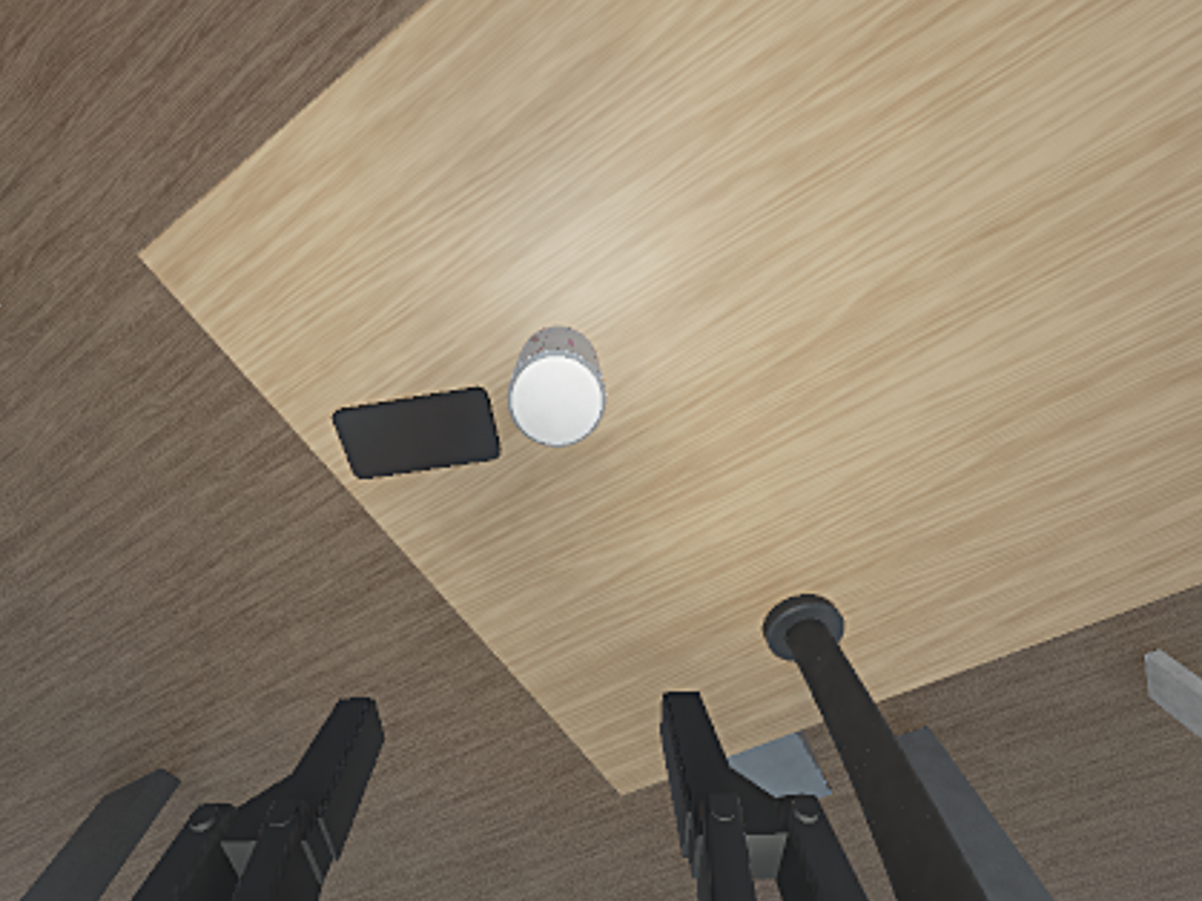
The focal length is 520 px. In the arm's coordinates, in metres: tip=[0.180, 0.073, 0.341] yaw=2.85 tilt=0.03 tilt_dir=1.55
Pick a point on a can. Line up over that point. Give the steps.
Can: pixel (557, 388)
Where the gripper would land: (550, 390)
Gap right in the image ≈ 0.005 m
Gap up in the image ≈ 0.000 m
Image right, in the arm's axes = (cos(yaw), sin(yaw)) = (cos(2.85), sin(2.85)) = (-0.958, 0.287)
Image up, in the arm's axes = (-sin(yaw), cos(yaw)) = (-0.287, -0.958)
Move = gap right × image right + gap up × image up = 0.005 × (-0.958, 0.287) + 0.000 × (-0.287, -0.958) = (-0.005, 0.001) m
Target = tip + move = (0.180, 0.073) + (-0.005, 0.001) = (0.175, 0.074) m
Length of the move = √((-0.005)² + 0.001²) = 0.005 m
Lined up before the move (within 0.02 m)? 0.005 < 0.02, so yes
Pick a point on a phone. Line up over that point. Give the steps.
Phone: pixel (417, 434)
Where the gripper would land: (550, 390)
Gap right in the image ≈ -0.135 m
Gap up in the image ≈ -0.068 m
Image right, in the arm's axes = (cos(yaw), sin(yaw)) = (cos(2.85), sin(2.85)) = (-0.958, 0.287)
Image up, in the arm's axes = (-sin(yaw), cos(yaw)) = (-0.287, -0.958)
Move = gap right × image right + gap up × image up = -0.135 × (-0.958, 0.287) + (-0.068) × (-0.287, -0.958) = (0.149, 0.026) m
Target = tip + move = (0.180, 0.073) + (0.149, 0.026) = (0.329, 0.099) m
Length of the move = √(0.149² + 0.026²) = 0.151 m
Lined up before the move (within 0.02 m)? 0.151 ≥ 0.02, so no
